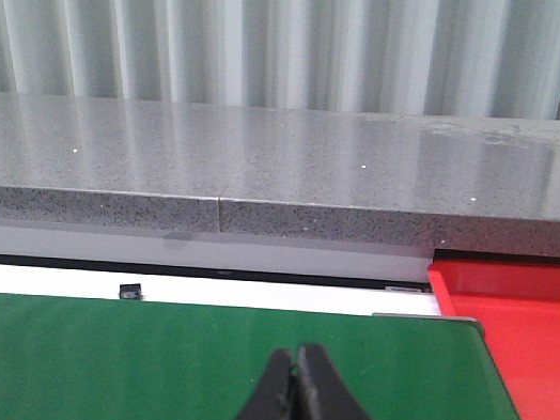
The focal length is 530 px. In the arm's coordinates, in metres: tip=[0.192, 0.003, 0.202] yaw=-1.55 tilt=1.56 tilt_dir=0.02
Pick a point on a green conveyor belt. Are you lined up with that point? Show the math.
Green conveyor belt: pixel (141, 382)
Spot straight below the gripper: below the picture
Offset right in the picture ≈ -0.094 m
Offset up in the picture ≈ 0.162 m
Picture right, in the arm's axes = (cos(yaw), sin(yaw)) = (cos(-1.55), sin(-1.55)) = (0.021, -1.000)
Picture up, in the arm's axes = (-sin(yaw), cos(yaw)) = (1.000, 0.021)
Move = offset right · picture right + offset up · picture up = -0.094 · (0.021, -1.000) + 0.162 · (1.000, 0.021) = (0.160, 0.097) m
New position = tip + move = (0.192, 0.003) + (0.160, 0.097) = (0.352, 0.100) m
Distance to move = √(0.160² + 0.097²) = 0.187 m
Lined up (within 0.02 m)? 0.187 ≥ 0.02, so no
